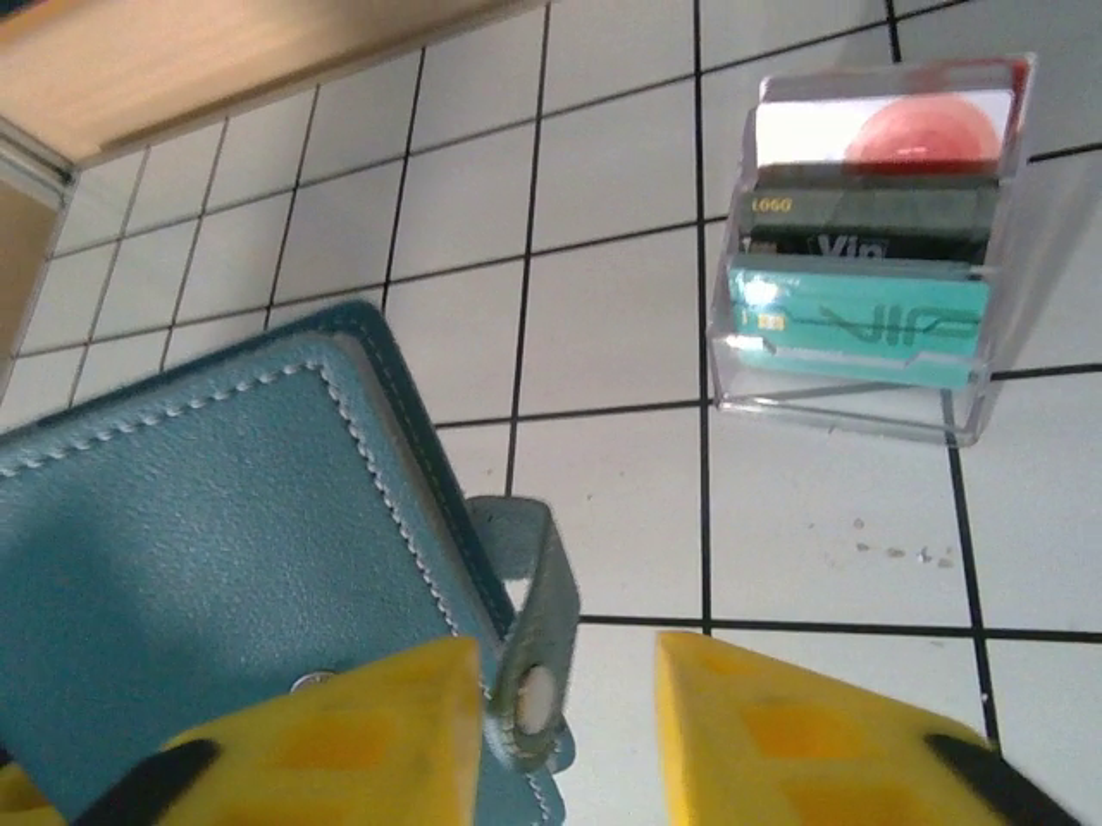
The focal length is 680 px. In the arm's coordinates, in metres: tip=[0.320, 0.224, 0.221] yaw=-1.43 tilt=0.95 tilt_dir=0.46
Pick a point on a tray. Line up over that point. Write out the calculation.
Tray: pixel (873, 258)
Spot straight below the gripper: (565, 671)
Gap right in the image ≈ 0.066 m
Gap up in the image ≈ 0.149 m
Image right, in the arm's axes = (cos(yaw), sin(yaw)) = (cos(-1.43), sin(-1.43)) = (0.140, -0.990)
Image up, in the arm's axes = (-sin(yaw), cos(yaw)) = (0.990, 0.140)
Move = gap right · image right + gap up · image up = 0.066 · (0.140, -0.990) + 0.149 · (0.990, 0.140) = (0.157, -0.044) m
New position = tip + move = (0.320, 0.224) + (0.157, -0.044) = (0.477, 0.180) m
Distance to move = √(0.157² + (-0.044)²) = 0.163 m
Lined up before moving (within 0.02 m)? 0.163 ≥ 0.02, so no
